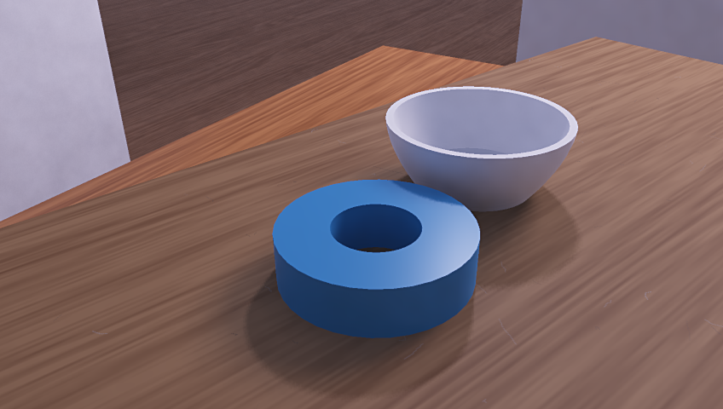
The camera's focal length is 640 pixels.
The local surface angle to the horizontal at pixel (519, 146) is 59°.
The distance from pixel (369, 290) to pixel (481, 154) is 81 mm.
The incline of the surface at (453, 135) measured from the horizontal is 60°.
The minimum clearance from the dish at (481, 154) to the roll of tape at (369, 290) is 9 mm.
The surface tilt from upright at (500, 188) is 26°.
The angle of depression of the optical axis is 30°.
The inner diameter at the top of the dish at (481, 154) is 74 mm.
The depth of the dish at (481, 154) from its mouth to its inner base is 26 mm.
